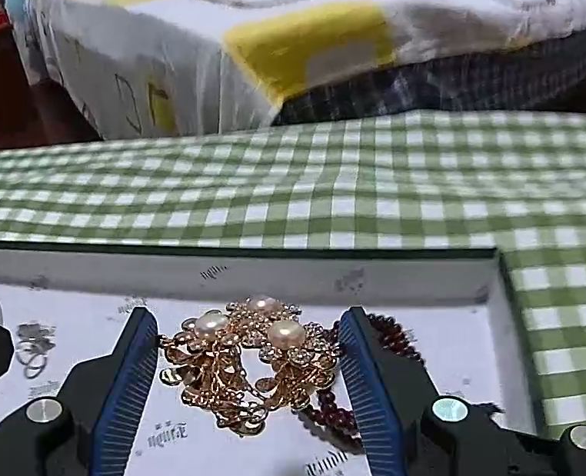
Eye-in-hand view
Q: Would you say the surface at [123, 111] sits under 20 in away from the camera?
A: no
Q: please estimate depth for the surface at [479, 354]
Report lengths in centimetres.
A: 21.7 cm
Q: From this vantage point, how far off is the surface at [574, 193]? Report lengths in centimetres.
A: 30.4 cm
